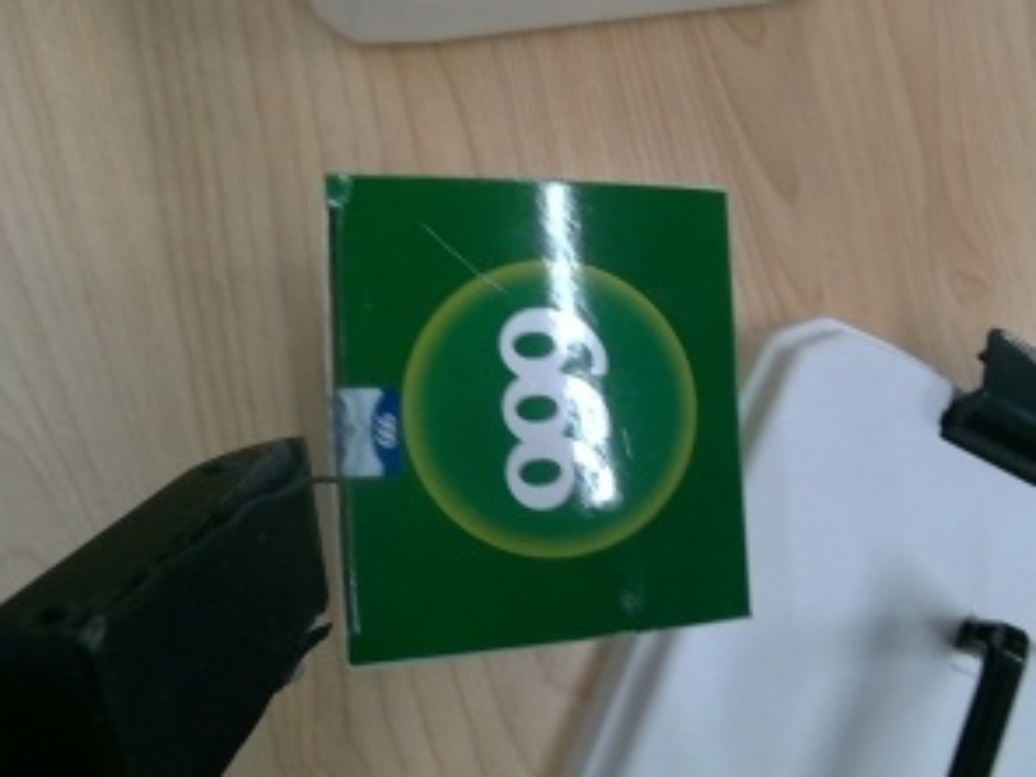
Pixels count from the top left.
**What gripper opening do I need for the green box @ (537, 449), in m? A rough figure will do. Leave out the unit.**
0.07

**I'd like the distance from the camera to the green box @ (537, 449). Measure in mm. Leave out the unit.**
138

